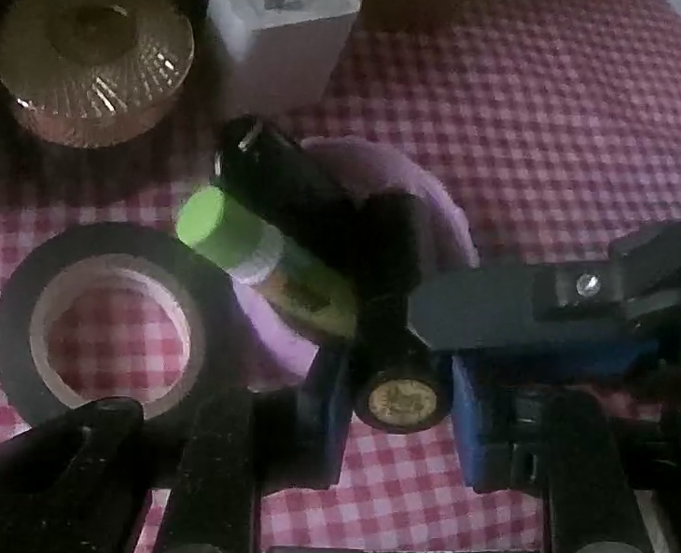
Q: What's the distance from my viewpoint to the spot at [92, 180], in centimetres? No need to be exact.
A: 20 cm
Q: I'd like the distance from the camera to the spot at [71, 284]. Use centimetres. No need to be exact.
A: 17 cm
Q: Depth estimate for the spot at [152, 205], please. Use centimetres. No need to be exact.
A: 20 cm
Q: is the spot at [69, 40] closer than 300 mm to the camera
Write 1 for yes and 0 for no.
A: 1
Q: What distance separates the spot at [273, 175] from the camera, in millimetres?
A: 161 mm
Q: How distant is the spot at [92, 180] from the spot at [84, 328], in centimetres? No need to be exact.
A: 5 cm
